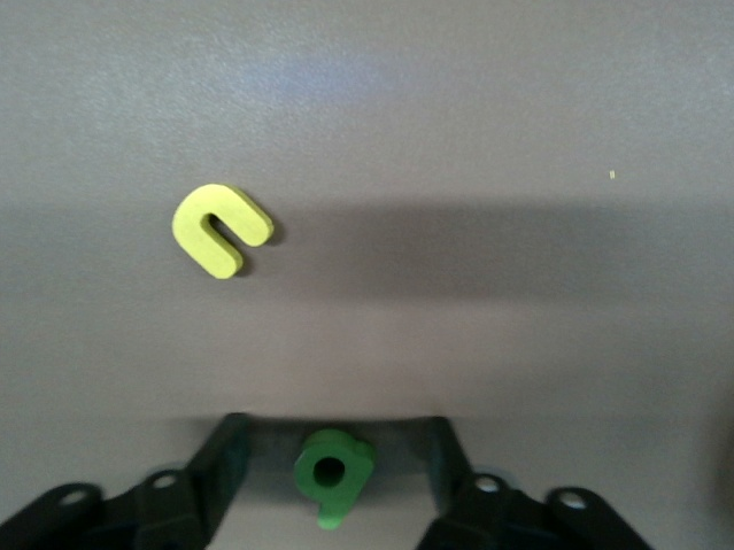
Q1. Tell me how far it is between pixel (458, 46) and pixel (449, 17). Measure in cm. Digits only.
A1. 0.8

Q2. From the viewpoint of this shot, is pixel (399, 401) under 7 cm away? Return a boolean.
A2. false

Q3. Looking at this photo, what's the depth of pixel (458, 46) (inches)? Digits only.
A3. 4.8

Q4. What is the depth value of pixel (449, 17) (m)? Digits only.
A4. 0.121

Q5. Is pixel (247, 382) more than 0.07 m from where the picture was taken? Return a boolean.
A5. true

